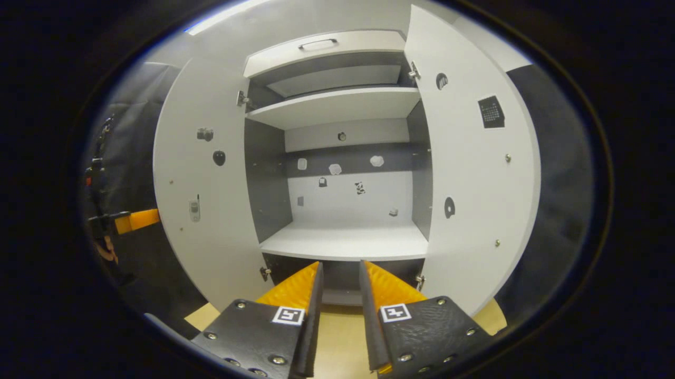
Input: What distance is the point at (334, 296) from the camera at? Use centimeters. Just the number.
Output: 60.9
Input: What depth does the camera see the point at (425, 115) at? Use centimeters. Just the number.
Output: 36.9
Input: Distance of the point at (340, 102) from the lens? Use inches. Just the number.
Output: 16.9
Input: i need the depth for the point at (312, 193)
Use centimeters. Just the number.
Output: 73.4
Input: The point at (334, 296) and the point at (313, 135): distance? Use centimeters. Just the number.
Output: 79.6
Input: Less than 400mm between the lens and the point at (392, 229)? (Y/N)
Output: N
